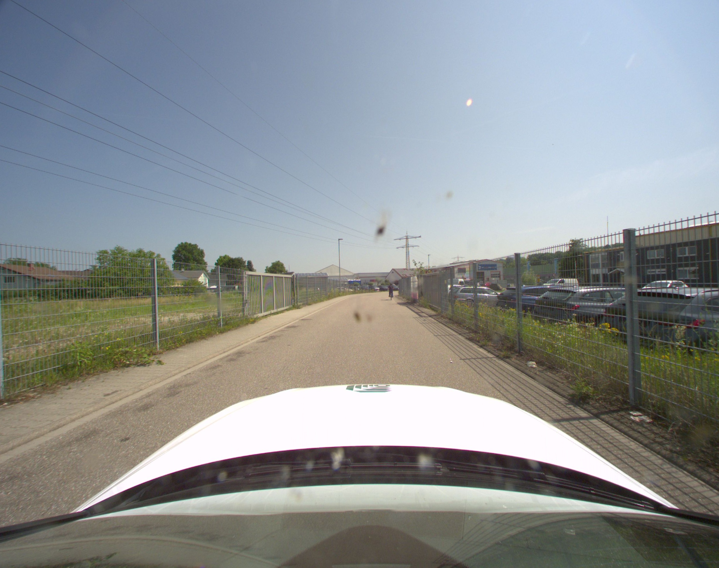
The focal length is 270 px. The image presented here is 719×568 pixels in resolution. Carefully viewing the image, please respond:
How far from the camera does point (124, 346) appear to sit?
5.29 metres

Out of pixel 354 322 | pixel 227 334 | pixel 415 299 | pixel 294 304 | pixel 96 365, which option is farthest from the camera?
pixel 415 299

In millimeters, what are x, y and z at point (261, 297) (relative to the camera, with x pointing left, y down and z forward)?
(4782, 682, 12450)

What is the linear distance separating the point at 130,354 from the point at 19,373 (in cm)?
156

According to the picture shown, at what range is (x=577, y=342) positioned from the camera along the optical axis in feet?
14.8

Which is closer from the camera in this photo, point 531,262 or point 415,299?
point 531,262

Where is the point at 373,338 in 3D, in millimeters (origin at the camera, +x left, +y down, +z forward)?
(-250, 1537, 7487)

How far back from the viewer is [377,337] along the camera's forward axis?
762 cm

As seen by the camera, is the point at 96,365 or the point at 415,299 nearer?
the point at 96,365

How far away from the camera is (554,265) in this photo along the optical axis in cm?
450

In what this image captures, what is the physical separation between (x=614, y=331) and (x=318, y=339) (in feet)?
19.8

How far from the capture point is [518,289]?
569 centimetres

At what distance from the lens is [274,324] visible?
9948 millimetres

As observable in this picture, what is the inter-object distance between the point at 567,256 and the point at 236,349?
6892 millimetres

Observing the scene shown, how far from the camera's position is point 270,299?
13469mm

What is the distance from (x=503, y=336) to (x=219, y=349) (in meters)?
6.66

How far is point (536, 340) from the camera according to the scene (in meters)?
5.15

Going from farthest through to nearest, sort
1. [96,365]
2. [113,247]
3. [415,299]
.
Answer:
1. [113,247]
2. [415,299]
3. [96,365]

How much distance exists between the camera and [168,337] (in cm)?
641

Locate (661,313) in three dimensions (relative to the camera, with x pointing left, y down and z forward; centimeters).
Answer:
(-315, 33, 285)

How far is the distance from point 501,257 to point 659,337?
363 centimetres

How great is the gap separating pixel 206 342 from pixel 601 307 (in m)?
8.05

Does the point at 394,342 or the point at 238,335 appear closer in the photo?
the point at 394,342
